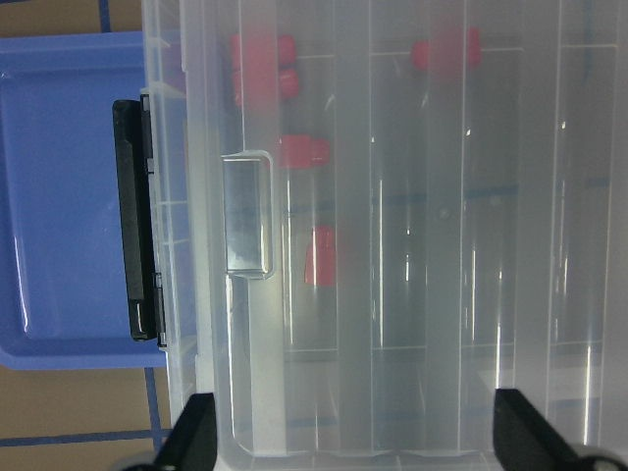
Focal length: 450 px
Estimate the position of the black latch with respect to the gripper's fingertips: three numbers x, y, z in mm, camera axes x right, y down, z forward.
[-141, -70, 165]
